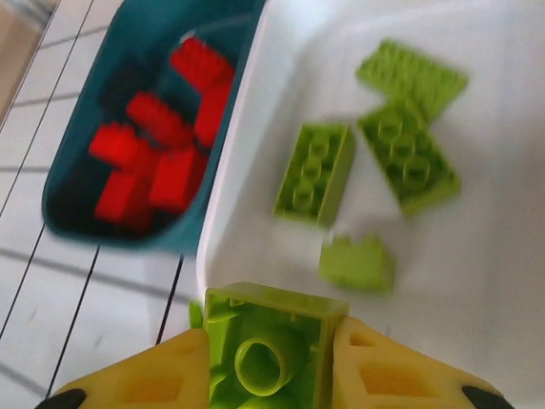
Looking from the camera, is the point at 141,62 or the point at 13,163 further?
the point at 13,163

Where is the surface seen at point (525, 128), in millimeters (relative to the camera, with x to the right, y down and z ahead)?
(133, -40, 201)

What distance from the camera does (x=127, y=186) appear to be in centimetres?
28.7

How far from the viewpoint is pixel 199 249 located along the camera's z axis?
0.632 feet

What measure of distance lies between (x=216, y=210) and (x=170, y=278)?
11.0 cm

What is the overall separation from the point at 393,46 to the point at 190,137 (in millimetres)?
163

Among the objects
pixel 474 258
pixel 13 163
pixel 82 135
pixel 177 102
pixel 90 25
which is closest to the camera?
pixel 474 258

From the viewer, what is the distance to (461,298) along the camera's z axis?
18.8 cm

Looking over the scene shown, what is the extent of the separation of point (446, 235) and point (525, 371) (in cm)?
7.0

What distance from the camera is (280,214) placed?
227 millimetres

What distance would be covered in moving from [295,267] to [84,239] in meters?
0.138

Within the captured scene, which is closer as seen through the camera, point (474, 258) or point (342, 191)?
point (474, 258)

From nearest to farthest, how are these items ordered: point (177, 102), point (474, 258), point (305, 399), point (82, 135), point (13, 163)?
point (305, 399), point (474, 258), point (82, 135), point (177, 102), point (13, 163)

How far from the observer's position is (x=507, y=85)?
21.4 cm

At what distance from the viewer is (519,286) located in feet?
0.583

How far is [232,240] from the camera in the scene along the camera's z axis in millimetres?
208

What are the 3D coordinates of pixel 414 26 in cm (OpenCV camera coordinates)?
(9.5, -11.9, 25.4)

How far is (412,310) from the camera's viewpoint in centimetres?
19.6

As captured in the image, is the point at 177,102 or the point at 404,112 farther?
the point at 177,102

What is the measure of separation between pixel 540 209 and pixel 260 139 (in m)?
0.150

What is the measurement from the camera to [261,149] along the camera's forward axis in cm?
23.1

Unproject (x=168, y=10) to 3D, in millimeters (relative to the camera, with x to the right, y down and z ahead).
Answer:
(-96, -178, 343)

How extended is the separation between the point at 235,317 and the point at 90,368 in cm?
25.5
